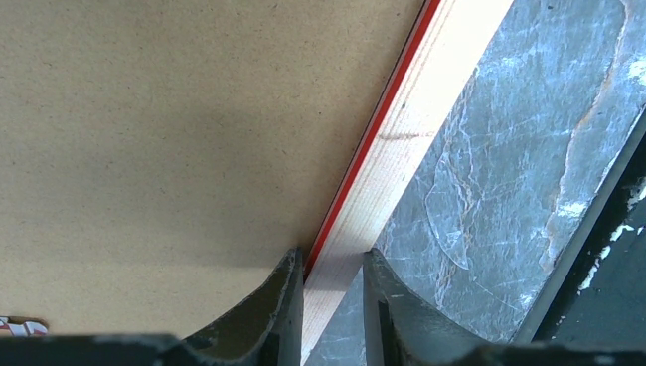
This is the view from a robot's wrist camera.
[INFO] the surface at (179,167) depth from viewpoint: 13 centimeters
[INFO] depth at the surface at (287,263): 12 centimeters
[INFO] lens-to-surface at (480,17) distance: 10 centimeters
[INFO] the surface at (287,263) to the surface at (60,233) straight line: 8 centimeters
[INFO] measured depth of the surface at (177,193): 14 centimeters
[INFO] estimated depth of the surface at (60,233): 15 centimeters
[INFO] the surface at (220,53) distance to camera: 11 centimeters
